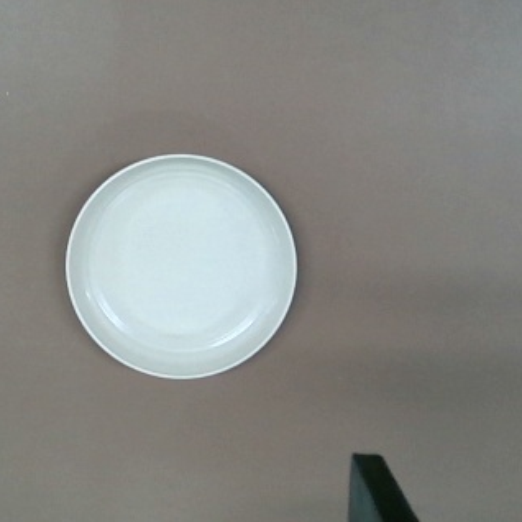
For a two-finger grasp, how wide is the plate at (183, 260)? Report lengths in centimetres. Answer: About 20.0 centimetres, judging by the image.
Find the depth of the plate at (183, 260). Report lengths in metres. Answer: That's 0.566 metres.
